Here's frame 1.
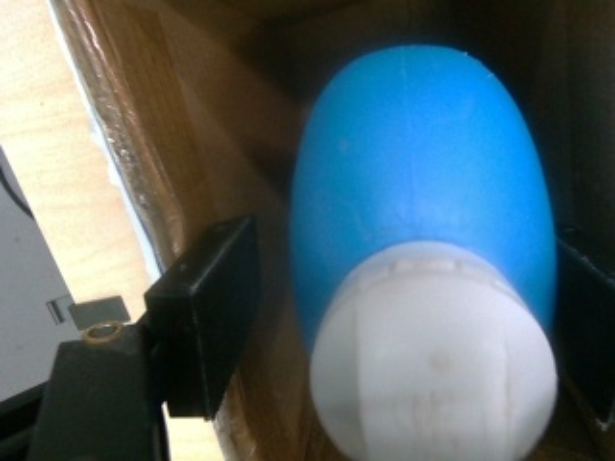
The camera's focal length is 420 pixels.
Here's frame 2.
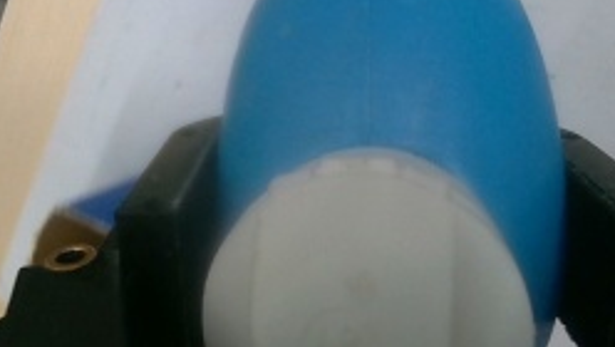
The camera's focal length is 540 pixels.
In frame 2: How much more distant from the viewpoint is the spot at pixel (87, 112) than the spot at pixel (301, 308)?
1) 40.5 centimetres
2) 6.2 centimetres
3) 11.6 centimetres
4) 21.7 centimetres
1) 40.5 centimetres
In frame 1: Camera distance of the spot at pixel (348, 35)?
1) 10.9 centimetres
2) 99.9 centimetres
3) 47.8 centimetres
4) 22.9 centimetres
4) 22.9 centimetres
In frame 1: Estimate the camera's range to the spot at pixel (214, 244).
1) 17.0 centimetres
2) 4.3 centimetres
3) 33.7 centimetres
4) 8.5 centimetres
4) 8.5 centimetres
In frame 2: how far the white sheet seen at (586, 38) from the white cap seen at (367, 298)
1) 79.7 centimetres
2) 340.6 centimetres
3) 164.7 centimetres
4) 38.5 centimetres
4) 38.5 centimetres
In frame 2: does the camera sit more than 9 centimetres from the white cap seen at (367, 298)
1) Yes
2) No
2) No
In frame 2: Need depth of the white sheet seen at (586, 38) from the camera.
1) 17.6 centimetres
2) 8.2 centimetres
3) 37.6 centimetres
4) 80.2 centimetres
3) 37.6 centimetres
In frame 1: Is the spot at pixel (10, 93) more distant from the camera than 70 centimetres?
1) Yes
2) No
2) No
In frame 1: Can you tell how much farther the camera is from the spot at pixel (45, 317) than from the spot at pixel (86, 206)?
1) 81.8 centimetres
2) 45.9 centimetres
1) 81.8 centimetres
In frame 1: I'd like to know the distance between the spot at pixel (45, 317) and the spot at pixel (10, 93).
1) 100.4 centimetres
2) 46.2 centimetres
1) 100.4 centimetres
